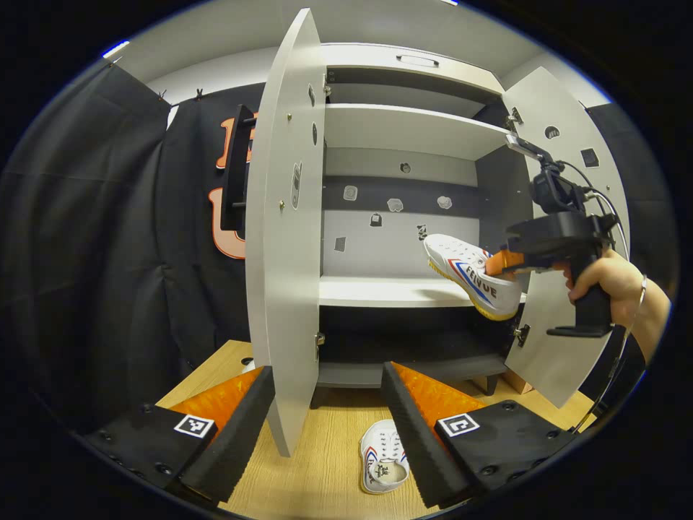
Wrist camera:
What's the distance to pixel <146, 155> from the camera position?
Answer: 67.2 centimetres.
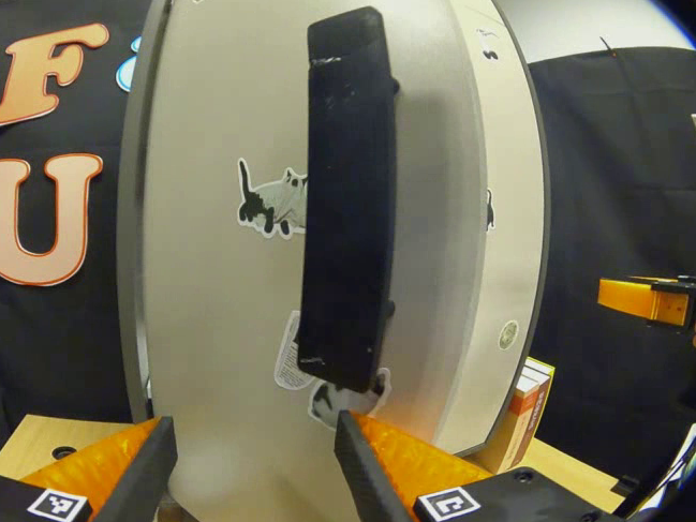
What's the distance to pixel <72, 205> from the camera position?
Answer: 53.8 centimetres.
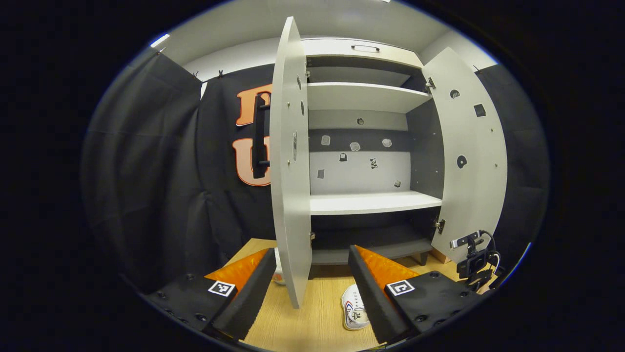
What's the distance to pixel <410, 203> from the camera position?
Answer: 44.8 centimetres.
